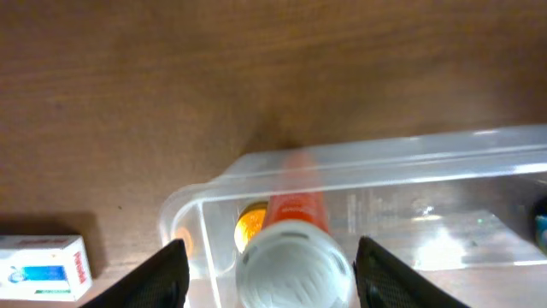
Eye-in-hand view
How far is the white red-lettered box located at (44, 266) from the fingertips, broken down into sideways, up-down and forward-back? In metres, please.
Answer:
0.187 metres to the left, 0.109 metres down and 0.090 metres forward
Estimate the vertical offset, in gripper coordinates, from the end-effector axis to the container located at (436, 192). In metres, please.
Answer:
0.048 metres down
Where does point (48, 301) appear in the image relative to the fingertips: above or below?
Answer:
below
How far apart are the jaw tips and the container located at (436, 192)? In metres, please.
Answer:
roughly 0.171 metres
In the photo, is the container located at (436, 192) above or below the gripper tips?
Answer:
above
